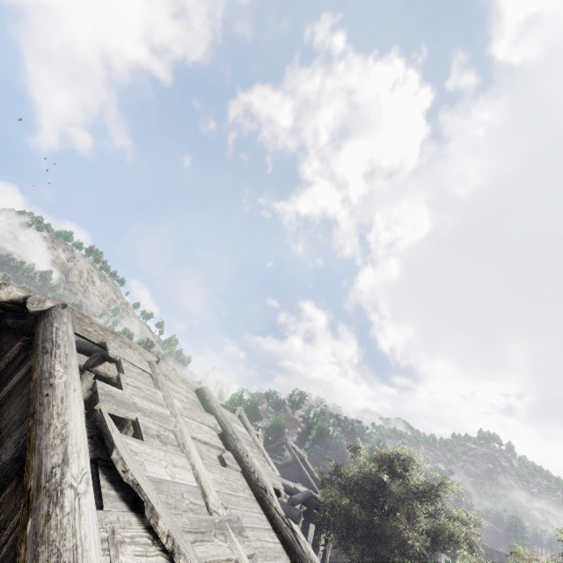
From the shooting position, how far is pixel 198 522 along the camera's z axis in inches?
155

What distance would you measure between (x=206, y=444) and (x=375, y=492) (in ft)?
42.5

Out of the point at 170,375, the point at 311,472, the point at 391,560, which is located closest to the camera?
the point at 170,375

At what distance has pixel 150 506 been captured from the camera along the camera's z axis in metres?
3.33

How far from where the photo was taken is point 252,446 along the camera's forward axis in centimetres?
895

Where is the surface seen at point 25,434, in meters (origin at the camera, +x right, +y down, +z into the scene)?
(-3.23, 1.92, 3.55)

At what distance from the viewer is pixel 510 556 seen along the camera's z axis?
26.9ft

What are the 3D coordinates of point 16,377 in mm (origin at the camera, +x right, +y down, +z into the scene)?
(-4457, 1619, 4730)

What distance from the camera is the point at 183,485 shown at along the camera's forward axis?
4.49m

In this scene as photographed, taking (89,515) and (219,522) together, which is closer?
(89,515)

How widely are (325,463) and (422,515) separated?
104ft

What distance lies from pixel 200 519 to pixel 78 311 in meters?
4.68

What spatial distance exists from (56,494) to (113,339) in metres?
4.35

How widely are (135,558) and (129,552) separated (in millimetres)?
76

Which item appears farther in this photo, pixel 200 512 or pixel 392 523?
pixel 392 523

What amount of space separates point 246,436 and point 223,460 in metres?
3.20

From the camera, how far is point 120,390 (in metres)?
5.30

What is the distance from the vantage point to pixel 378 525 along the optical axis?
12312 mm

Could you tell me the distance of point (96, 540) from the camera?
2.56 metres

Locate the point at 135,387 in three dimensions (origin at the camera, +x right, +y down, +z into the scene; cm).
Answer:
(-300, 218, 579)

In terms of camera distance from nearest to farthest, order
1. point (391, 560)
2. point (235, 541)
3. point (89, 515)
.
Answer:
point (89, 515) → point (235, 541) → point (391, 560)

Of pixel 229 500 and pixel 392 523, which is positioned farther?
pixel 392 523

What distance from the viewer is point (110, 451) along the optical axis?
3533 millimetres
